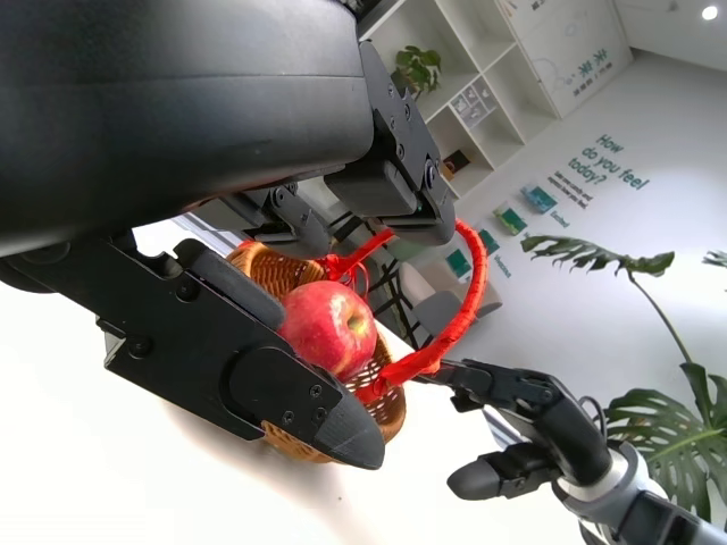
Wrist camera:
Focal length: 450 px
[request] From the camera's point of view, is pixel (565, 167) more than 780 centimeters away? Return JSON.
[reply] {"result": false}
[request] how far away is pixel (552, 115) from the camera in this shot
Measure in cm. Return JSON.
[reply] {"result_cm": 378.8}
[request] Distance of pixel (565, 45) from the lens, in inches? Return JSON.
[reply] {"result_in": 134.9}
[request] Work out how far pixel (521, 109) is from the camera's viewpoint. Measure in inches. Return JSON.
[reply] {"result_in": 152.4}
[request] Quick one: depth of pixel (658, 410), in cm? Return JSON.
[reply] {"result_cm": 140.3}
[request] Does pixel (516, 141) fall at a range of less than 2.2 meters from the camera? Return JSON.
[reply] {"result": false}
